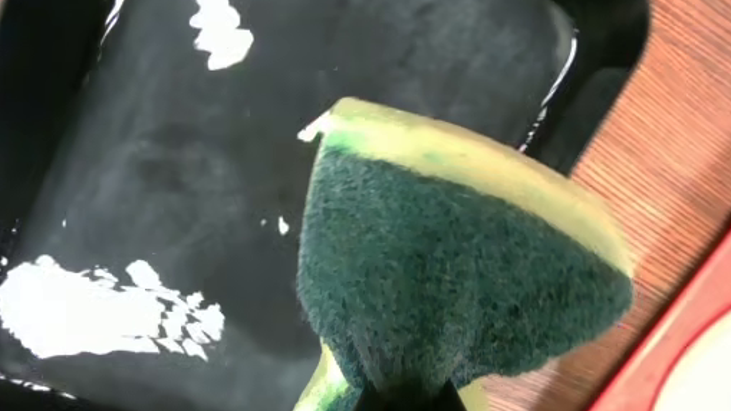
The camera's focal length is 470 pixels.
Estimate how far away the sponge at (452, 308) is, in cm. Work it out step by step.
Real span: about 5.7 cm
Opposite edges: (299, 294), (608, 324)
Span in the image = sqrt((608 - 299)^2 + (324 - 294)^2) = 310 px
Distance from the camera = focal length * real span / span in the image = 470 * 5.7 / 310 = 8.6 cm
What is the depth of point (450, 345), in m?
0.08
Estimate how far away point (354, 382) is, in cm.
8.7
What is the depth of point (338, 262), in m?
0.08
